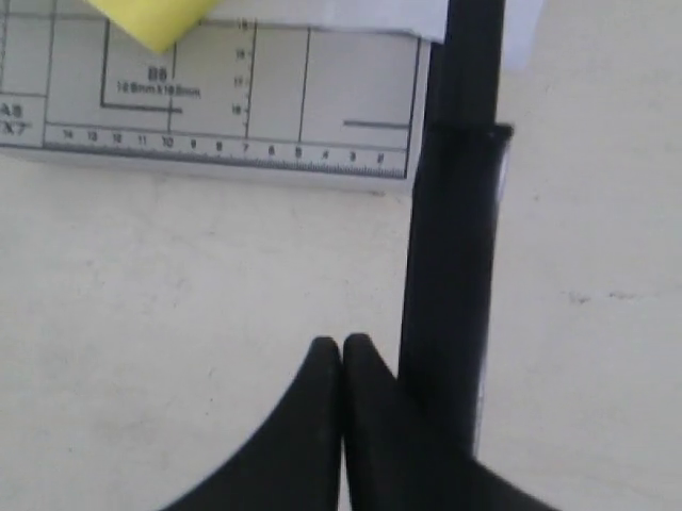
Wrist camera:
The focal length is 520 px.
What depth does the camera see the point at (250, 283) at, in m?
0.233
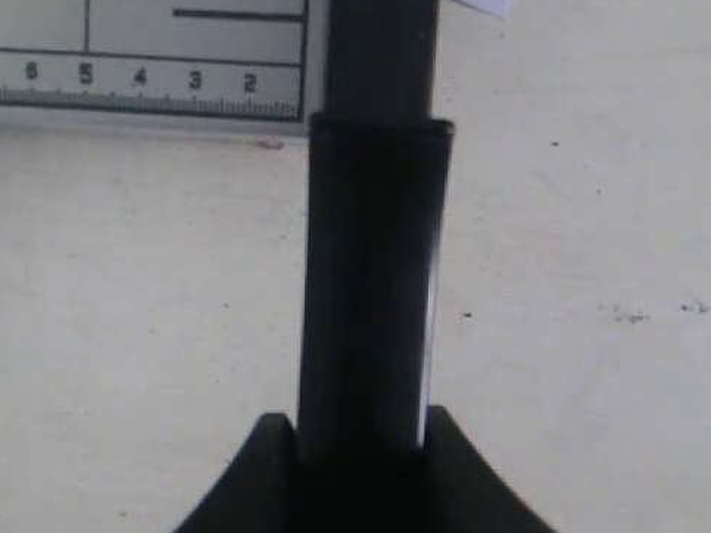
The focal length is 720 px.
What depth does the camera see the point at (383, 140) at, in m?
0.088
